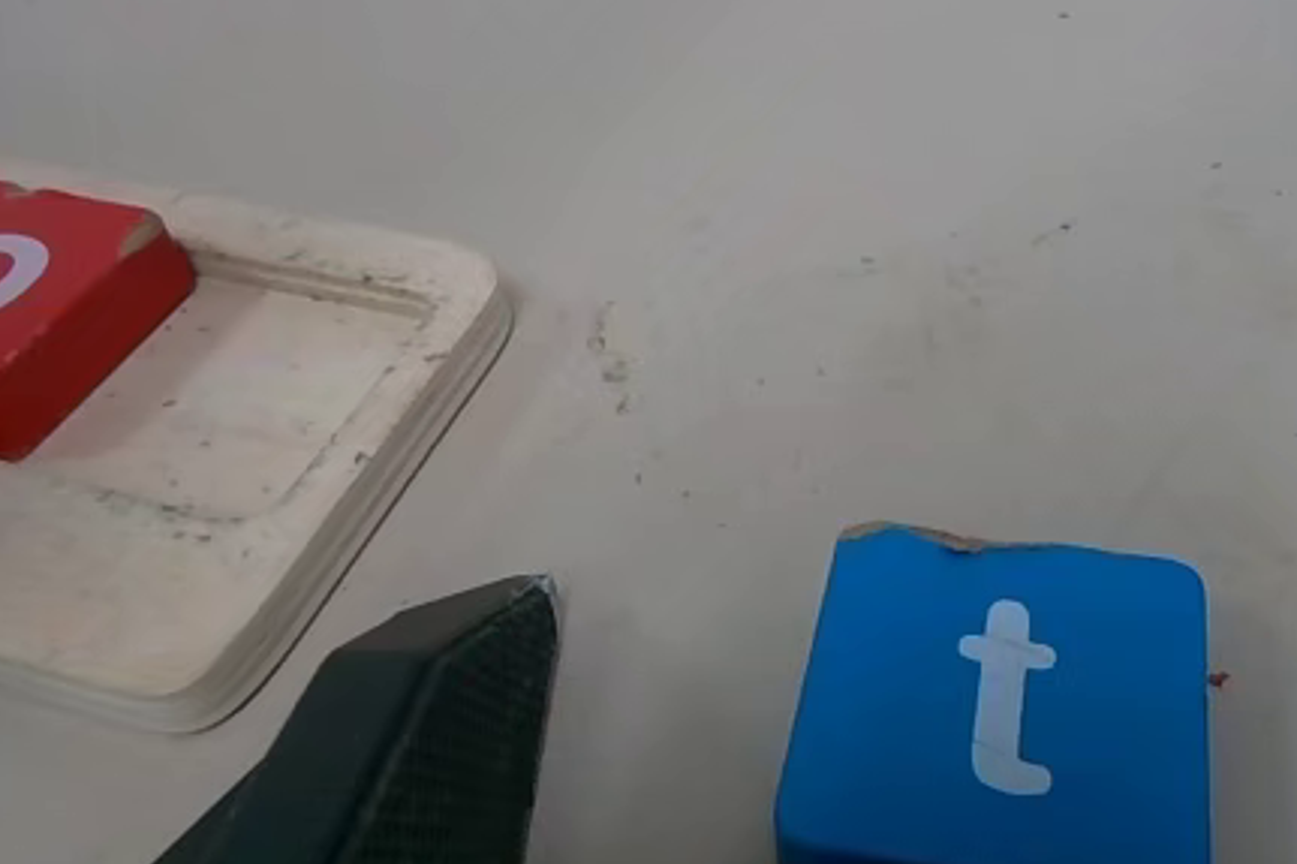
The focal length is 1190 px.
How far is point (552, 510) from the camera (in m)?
0.112
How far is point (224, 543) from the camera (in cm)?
10.1
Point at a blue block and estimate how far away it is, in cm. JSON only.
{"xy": [1000, 742], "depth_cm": 8.7}
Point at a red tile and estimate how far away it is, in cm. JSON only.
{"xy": [16, 296], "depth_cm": 11.5}
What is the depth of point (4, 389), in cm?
10.9
